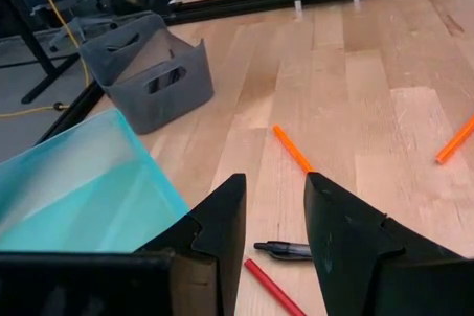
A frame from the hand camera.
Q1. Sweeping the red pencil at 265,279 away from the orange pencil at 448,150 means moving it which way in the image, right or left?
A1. left

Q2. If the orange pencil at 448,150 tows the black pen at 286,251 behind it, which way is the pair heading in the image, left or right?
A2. right

